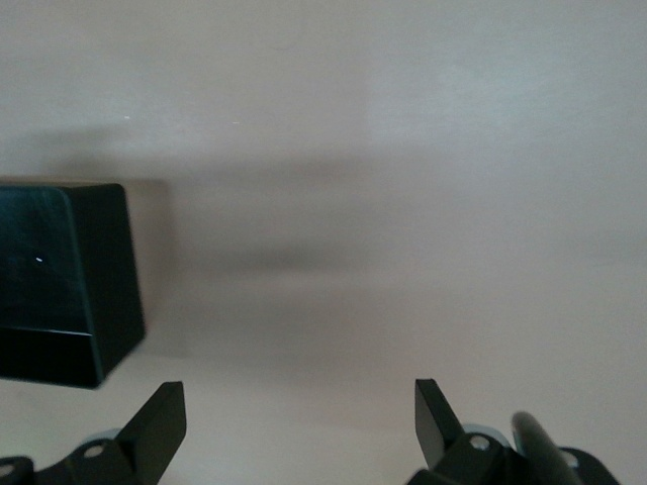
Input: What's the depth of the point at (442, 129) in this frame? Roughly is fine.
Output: 41 centimetres.
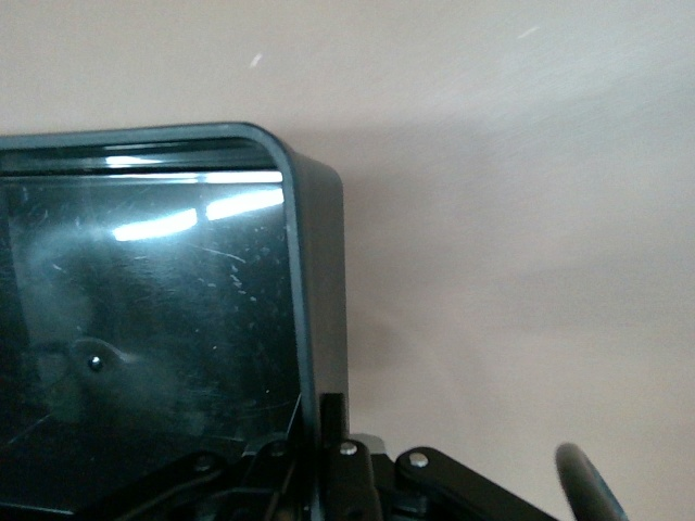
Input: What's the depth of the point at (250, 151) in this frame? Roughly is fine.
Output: 14 centimetres.
